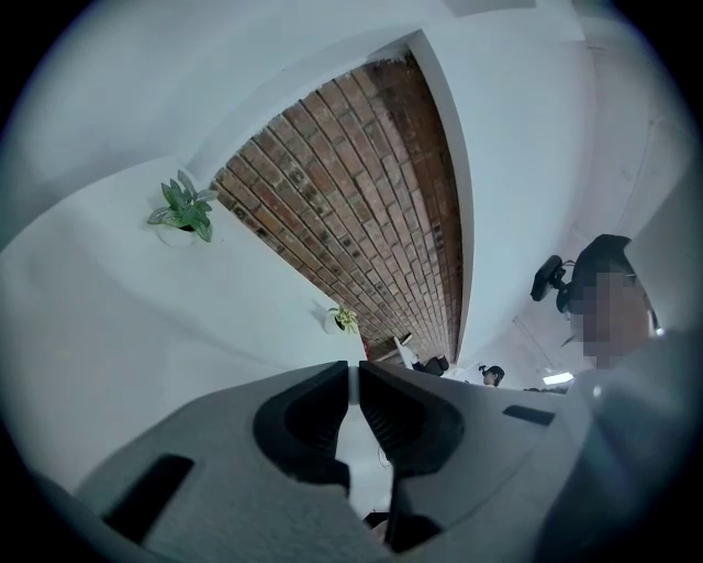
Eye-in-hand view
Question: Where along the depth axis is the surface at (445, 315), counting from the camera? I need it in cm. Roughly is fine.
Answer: 149 centimetres.

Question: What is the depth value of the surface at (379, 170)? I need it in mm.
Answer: 520 millimetres.

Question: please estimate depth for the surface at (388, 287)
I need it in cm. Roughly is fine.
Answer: 96 centimetres.

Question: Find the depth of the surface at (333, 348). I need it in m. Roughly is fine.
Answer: 0.43 metres.

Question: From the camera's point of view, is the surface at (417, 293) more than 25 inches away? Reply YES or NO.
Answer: YES.

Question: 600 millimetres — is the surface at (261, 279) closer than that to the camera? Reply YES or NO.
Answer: YES.

